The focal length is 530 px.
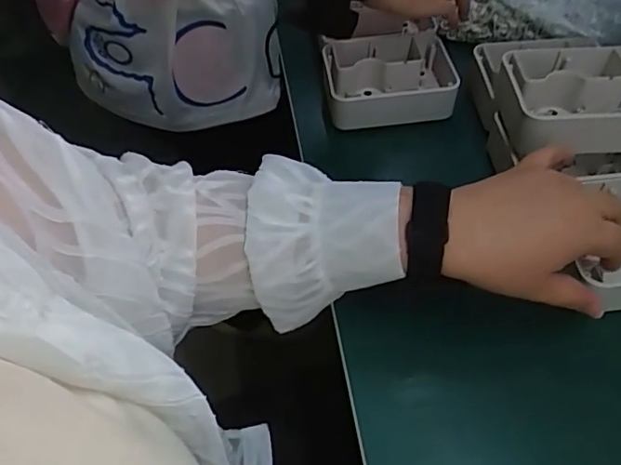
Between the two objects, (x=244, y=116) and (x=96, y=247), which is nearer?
(x=96, y=247)

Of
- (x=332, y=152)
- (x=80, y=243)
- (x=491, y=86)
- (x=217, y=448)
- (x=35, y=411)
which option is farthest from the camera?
(x=332, y=152)

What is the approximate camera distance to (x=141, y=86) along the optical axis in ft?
1.922

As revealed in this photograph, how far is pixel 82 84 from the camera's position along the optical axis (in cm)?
61.9

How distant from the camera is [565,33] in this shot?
560 mm

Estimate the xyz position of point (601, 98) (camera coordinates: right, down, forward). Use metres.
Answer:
(0.250, -0.116, 0.457)

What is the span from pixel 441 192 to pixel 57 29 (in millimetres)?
489

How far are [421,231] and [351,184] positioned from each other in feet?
0.194

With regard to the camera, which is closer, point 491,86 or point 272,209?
point 272,209

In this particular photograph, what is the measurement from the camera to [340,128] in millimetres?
548

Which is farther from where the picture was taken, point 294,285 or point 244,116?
point 244,116

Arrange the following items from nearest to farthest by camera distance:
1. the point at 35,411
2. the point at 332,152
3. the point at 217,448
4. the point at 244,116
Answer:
the point at 35,411
the point at 217,448
the point at 332,152
the point at 244,116

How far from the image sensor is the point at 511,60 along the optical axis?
474 millimetres

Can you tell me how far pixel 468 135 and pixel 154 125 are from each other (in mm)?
358

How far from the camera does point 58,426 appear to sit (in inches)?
8.07

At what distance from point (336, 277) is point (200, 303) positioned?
0.109 meters

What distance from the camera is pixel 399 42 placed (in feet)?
1.959

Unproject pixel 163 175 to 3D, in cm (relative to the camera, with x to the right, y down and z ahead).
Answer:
(-10.0, -3.9, 36.0)

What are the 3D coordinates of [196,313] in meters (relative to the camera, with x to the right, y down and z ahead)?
(-0.090, 0.065, 0.422)

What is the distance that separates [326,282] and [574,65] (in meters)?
0.311

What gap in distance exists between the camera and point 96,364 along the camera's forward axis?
0.766 feet

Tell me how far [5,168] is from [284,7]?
0.305 m

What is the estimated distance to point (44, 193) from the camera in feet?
0.856
